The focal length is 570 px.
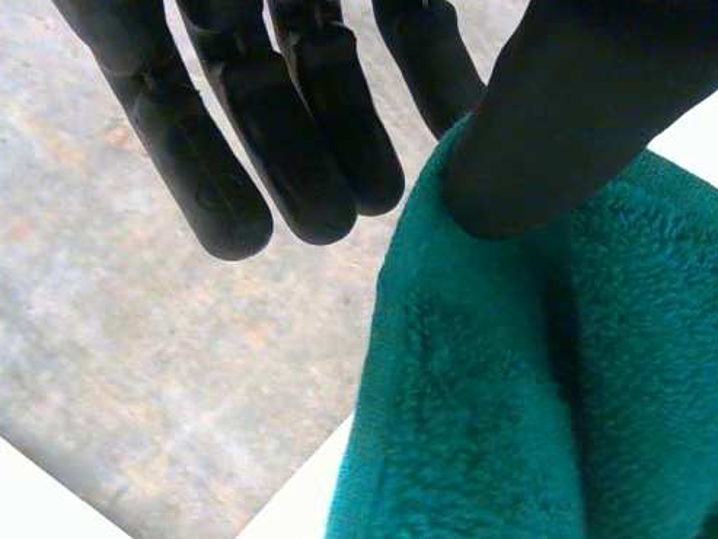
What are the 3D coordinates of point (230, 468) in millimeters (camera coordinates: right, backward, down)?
(-148, -678, 231)

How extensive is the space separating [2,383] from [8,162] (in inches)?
9.30

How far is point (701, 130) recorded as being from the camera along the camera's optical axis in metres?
0.56

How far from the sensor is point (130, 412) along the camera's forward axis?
654mm

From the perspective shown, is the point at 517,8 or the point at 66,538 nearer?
the point at 66,538

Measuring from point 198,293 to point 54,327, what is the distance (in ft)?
0.51

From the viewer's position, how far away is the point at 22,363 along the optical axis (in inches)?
24.86

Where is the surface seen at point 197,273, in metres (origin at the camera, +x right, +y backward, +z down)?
(-0.181, -0.651, 0.004)

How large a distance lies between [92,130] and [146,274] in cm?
16.5

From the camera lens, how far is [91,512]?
2.113ft

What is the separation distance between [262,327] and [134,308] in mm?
141

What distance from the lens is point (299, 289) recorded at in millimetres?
671

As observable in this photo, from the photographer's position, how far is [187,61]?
62.8 cm

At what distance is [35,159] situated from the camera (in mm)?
613

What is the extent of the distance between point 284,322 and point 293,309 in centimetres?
1.8

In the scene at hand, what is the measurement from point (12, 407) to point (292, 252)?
341 millimetres

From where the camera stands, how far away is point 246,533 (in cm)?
66.9

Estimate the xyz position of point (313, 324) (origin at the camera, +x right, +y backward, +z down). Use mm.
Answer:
(-52, -678, 64)

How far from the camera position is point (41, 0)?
23.58 inches
